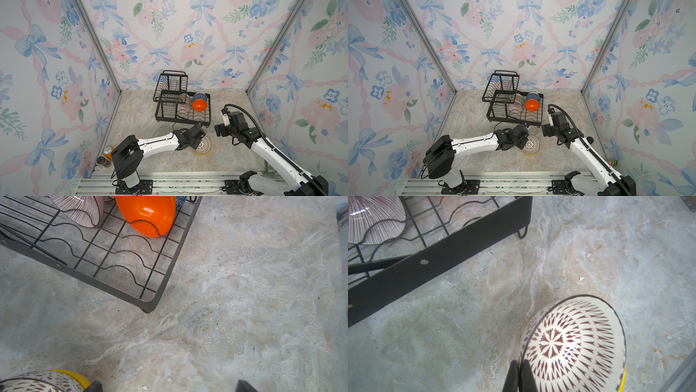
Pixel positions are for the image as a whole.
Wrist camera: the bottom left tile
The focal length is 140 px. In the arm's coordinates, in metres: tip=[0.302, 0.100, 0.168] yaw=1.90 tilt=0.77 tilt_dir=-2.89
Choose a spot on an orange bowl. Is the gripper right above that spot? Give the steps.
Orange bowl: pixel (145, 209)
Spot straight below the gripper: (162, 367)
Error right in the picture ≈ -0.035 m
Error up in the picture ≈ 0.269 m
Picture right, in the arm's axes = (cos(yaw), sin(yaw)) = (cos(1.90), sin(1.90)) = (-0.323, 0.946)
Picture up, in the arm's axes = (-sin(yaw), cos(yaw)) = (-0.946, -0.323)
Move = error right × picture right + error up × picture up = -0.035 × (-0.323, 0.946) + 0.269 × (-0.946, -0.323) = (-0.243, -0.120) m
Goal = tip + move = (0.302, 0.100) + (-0.243, -0.120) = (0.059, -0.020) m
Distance to move = √((-0.243)² + (-0.120)²) = 0.271 m
Lined up (within 0.02 m)? 0.271 ≥ 0.02, so no
